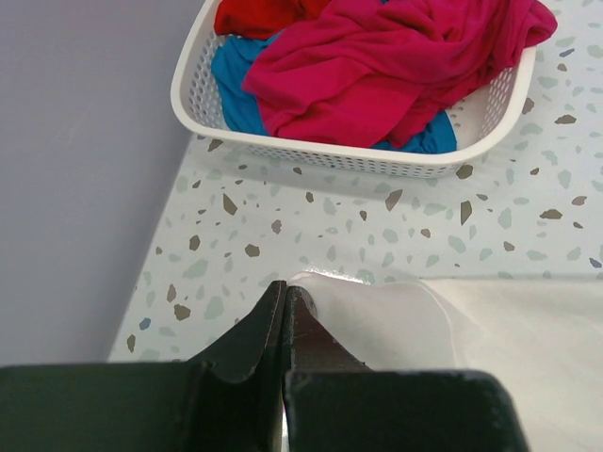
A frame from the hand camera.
How far away does the point at (544, 363) sit from the point where this was shot?
A) 19.4 cm
B) 31.9 cm
C) 7.1 cm
D) 11.8 cm
Answer: B
How far back from the lens is the point at (144, 358)?
A) 41.5 cm
B) 26.4 cm
Answer: A
Tell me the distance from the camera to the point at (376, 17).
A) 93.2 cm
B) 55.7 cm
C) 33.3 cm
D) 19.9 cm
Answer: C
